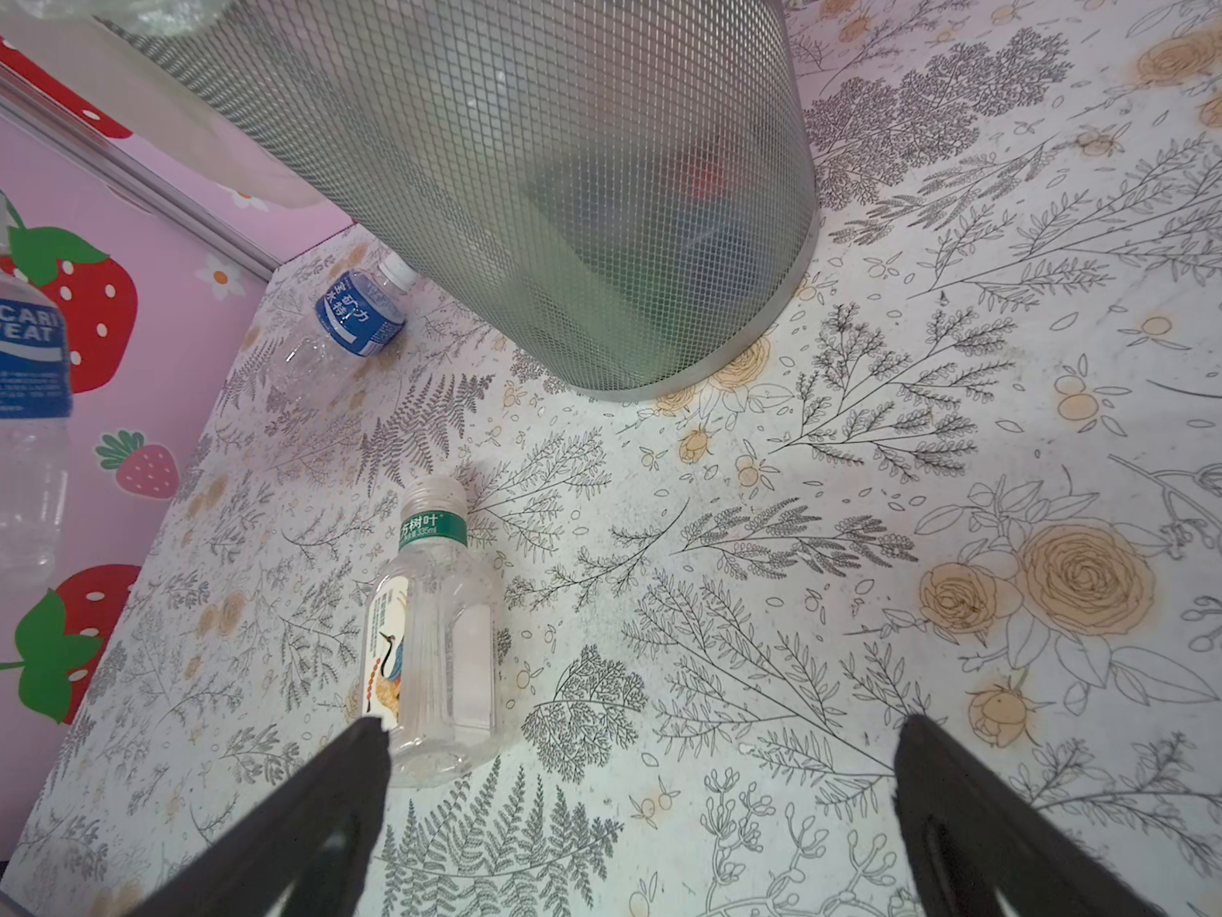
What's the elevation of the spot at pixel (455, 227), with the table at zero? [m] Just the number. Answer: 0.155
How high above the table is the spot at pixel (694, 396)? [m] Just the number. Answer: 0.000
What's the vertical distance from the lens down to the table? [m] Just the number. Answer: 0.245
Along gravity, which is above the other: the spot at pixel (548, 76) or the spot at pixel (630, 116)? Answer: spot at pixel (548, 76)
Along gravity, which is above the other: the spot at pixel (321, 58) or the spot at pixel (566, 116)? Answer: spot at pixel (321, 58)
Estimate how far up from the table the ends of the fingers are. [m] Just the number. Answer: 0.151
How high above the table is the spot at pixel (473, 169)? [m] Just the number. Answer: 0.169
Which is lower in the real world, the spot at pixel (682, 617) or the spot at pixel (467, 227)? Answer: spot at pixel (682, 617)
